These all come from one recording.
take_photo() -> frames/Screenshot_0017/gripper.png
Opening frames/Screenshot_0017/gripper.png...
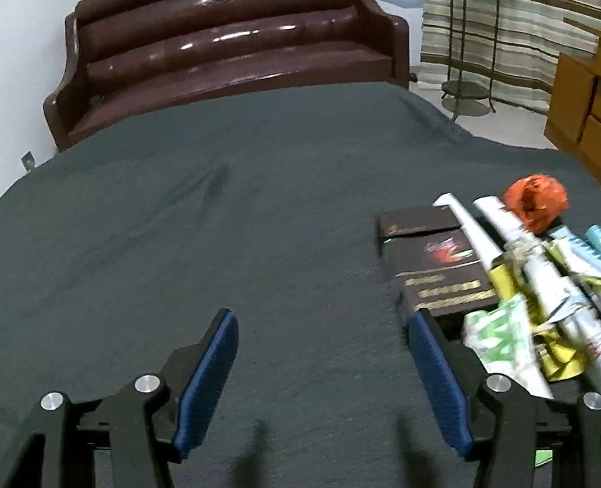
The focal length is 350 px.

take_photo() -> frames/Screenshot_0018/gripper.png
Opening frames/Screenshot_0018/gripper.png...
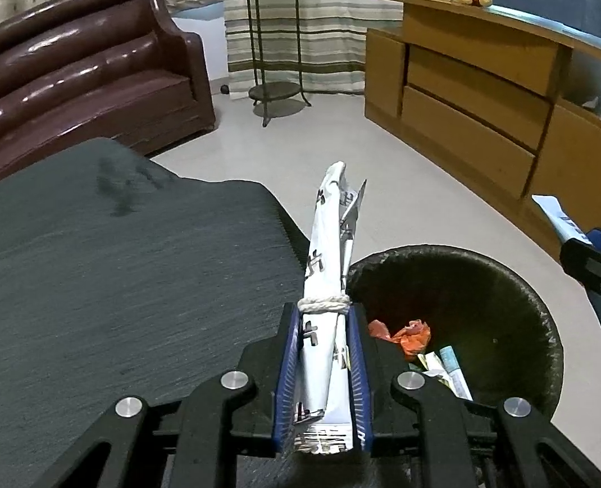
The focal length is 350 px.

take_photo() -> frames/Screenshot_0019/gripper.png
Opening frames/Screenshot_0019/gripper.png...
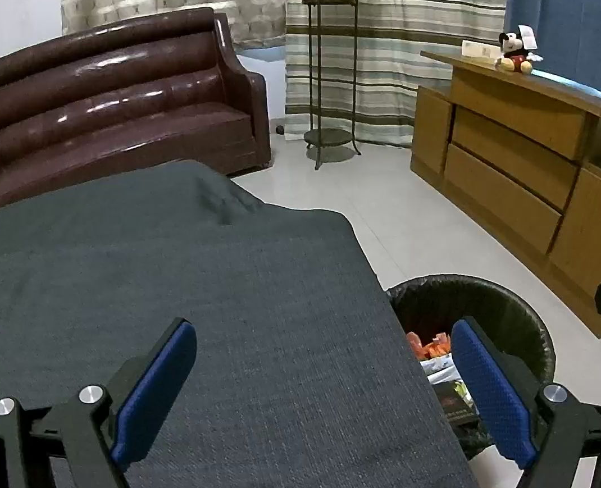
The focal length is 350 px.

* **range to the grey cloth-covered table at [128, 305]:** 0.9 feet.
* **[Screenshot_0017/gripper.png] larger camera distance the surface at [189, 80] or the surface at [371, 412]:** The surface at [189, 80].
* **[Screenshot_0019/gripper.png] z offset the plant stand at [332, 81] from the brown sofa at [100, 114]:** 1.0 feet.
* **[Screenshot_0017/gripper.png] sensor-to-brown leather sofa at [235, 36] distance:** 5.5 feet.
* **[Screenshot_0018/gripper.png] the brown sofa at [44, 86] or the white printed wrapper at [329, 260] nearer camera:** The white printed wrapper.
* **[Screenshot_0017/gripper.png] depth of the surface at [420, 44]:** 6.3 feet.
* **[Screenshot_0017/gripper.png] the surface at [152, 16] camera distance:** 5.1 feet.
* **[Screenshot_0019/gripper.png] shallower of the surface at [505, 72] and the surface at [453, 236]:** The surface at [505, 72].
